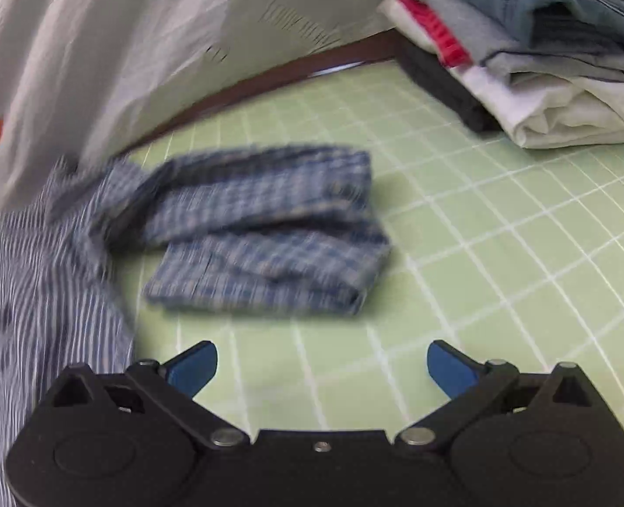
> Give the depth of the point at (200,148) relative to the camera. (Unit: m) Reply in plain English.
About 0.360 meters.
> Does the pale cloth backdrop seen at (143,47) lie farther from the camera than the mat seen at (515,244)?
yep
> Looking at this photo, what's the depth of the point at (167,2) (m)? Reply in plain English.
0.292 meters, roughly.
> How far off is the point at (260,44) from whoever took this picture (m)? Reply in plain English.
It's 0.362 meters away.
> How much is the distance from the mat seen at (515,244) to the pale cloth backdrop seen at (143,47) (m)? Reply in plain English.
Straight line: 0.466 meters.
